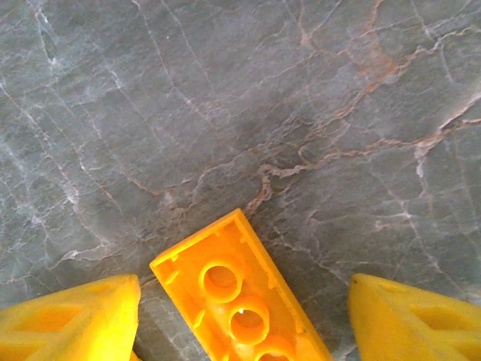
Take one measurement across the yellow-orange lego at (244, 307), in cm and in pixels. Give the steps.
Actual size ≈ 3.2 cm
Edges: (197, 337), (285, 282)
Apparent size = √((285 − 197)² + (337 − 282)²) = 104 px
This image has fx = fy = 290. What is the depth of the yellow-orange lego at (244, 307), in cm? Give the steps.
Distance from the camera = focal length × actual size / apparent size = 290 × 3.2 / 104 = 8.9 cm
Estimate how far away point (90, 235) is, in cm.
10.4
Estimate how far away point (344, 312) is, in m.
0.10
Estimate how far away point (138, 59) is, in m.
0.09
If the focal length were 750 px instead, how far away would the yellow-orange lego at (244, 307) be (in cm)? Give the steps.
Distance from the camera = focal length × actual size / apparent size = 750 × 3.2 / 104 = 23.1 cm
